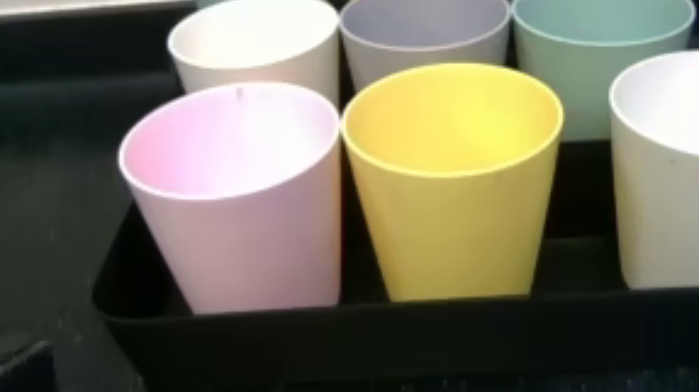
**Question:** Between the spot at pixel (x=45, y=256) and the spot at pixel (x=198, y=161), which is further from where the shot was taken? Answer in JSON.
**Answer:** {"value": "spot at pixel (x=45, y=256)"}

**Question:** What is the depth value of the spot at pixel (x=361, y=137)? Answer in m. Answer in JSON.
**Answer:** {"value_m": 0.301}

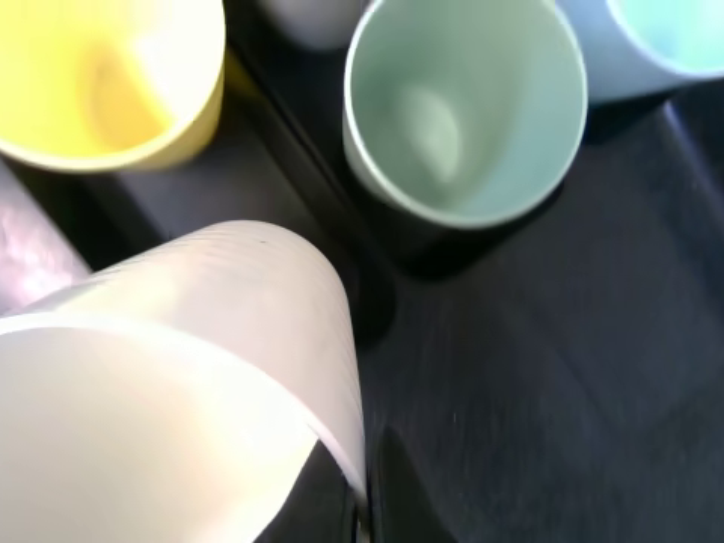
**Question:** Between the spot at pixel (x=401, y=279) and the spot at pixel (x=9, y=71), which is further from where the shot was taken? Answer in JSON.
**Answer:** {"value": "spot at pixel (x=401, y=279)"}

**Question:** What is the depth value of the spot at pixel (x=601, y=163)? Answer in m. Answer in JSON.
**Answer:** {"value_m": 0.263}

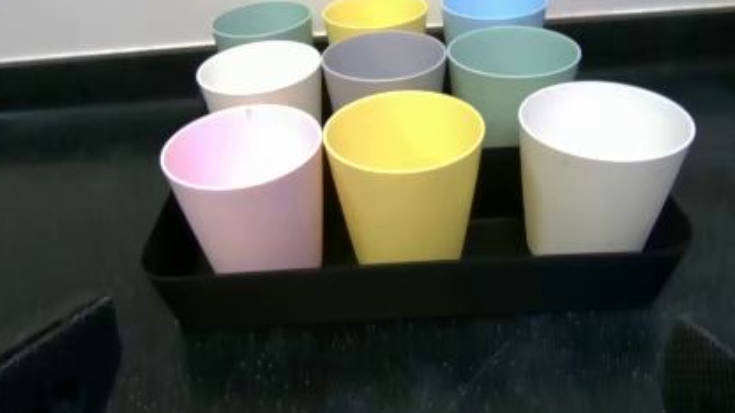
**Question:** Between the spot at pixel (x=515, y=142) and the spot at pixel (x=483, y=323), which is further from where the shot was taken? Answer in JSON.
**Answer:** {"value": "spot at pixel (x=515, y=142)"}

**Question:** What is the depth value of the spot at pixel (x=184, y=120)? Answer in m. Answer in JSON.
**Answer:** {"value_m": 0.485}

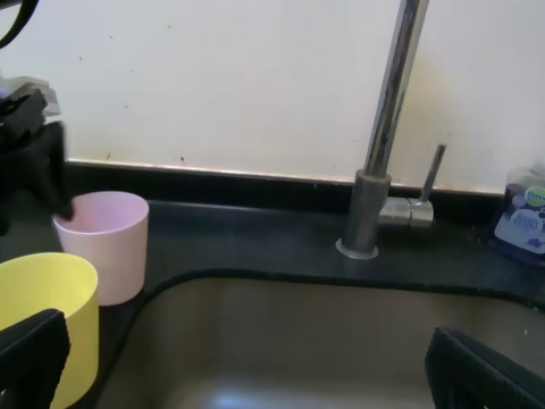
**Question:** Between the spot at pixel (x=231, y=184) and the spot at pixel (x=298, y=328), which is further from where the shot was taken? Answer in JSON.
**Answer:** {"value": "spot at pixel (x=231, y=184)"}

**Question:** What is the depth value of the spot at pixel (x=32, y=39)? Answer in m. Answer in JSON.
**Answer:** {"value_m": 0.456}

